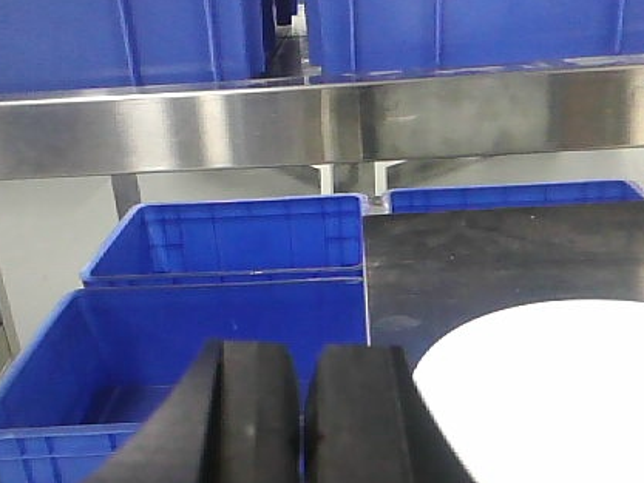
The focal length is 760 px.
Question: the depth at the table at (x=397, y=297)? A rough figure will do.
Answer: 0.47 m from the camera.

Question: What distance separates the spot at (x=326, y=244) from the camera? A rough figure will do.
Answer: The camera is 1.30 m from the spot at (x=326, y=244).

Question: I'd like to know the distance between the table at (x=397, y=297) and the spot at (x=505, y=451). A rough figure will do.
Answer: About 0.17 m, straight-line.

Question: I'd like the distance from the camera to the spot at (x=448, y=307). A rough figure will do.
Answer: It's roughly 0.45 m from the lens.

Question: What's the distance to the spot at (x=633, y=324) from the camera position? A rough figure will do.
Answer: It's roughly 0.39 m from the lens.

